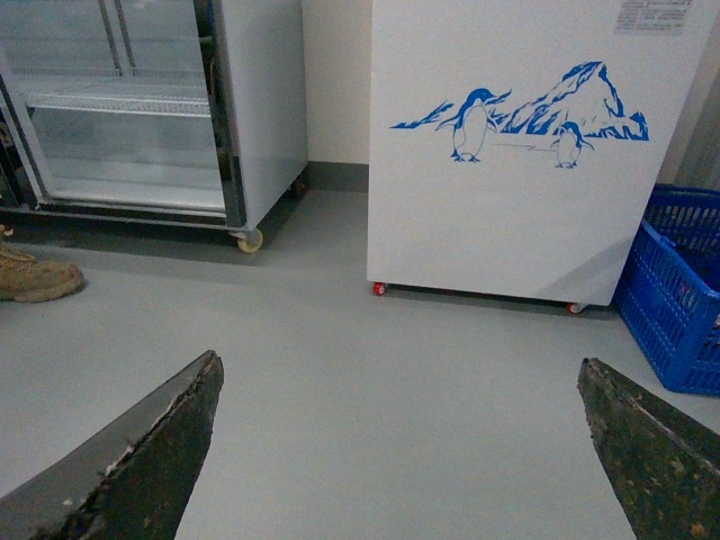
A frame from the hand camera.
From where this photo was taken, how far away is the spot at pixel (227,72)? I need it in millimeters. Its depth is about 853 mm.
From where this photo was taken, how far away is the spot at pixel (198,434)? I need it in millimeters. Its depth is about 88 mm.
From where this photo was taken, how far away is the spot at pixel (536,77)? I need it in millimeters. Its depth is about 694 mm.
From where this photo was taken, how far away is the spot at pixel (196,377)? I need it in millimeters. Its depth is about 86 mm.
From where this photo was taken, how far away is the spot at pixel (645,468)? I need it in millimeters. Its depth is about 80 mm.
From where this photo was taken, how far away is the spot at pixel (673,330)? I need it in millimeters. Its depth is about 745 mm.
